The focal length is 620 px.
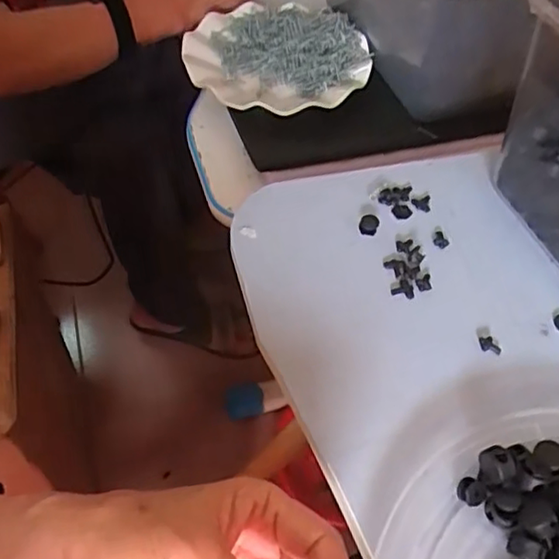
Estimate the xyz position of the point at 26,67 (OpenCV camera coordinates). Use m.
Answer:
(-0.246, -0.207, 0.598)

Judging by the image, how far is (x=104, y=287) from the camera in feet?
3.745

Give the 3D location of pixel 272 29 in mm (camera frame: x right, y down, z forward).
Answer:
(-7, -259, 635)

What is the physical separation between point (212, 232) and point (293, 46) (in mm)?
539

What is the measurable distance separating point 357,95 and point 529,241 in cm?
23.6

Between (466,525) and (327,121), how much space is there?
37.1cm

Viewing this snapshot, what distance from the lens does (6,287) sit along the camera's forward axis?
0.700 metres

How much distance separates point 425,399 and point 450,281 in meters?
0.090

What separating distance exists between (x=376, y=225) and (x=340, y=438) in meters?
0.154

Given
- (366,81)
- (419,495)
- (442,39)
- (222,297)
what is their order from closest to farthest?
(419,495)
(442,39)
(366,81)
(222,297)

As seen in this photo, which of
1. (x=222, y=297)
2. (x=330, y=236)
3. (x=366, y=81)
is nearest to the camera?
(x=330, y=236)

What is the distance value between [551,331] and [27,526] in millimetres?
312

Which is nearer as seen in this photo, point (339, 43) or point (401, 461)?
point (401, 461)

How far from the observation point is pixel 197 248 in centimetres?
115.7

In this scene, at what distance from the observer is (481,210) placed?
17.42 inches

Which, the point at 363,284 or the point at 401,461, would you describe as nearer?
the point at 401,461

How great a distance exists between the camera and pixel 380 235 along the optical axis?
42.3 centimetres

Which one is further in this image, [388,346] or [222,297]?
[222,297]

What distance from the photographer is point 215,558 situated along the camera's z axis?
0.232 m

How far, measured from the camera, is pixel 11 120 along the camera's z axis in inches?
30.03

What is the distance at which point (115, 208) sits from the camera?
1.019m

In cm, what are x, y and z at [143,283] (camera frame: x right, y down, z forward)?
(-26.9, 0.7, 122.3)

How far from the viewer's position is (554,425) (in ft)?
1.115
